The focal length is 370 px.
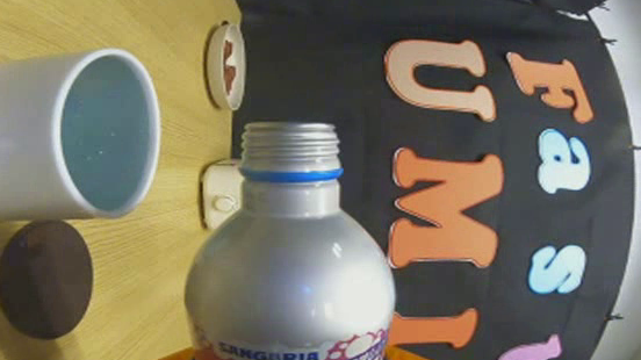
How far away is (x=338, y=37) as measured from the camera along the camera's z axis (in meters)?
0.716

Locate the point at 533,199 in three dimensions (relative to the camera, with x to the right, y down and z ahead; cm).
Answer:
(45.8, 3.7, 70.5)

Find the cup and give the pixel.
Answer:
(26, 138)

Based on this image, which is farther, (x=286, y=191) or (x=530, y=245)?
(x=530, y=245)

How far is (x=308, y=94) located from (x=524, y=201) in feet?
1.665

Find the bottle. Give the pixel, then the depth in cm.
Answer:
(290, 294), 8.9 cm

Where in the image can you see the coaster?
(44,280)

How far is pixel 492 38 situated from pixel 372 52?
30.2 centimetres

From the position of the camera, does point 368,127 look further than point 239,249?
Yes

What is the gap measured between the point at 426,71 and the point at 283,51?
0.289 m

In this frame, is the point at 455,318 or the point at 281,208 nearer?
the point at 281,208

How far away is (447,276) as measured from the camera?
686 mm

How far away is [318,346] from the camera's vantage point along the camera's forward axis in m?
0.089

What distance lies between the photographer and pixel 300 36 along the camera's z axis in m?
0.712

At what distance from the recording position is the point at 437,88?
28.00 inches

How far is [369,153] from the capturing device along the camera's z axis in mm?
692

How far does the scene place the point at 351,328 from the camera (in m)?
0.092

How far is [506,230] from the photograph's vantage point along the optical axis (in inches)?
27.48

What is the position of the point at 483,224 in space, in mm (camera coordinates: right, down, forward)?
(330, 96, 697)

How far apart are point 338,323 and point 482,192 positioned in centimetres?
68.8
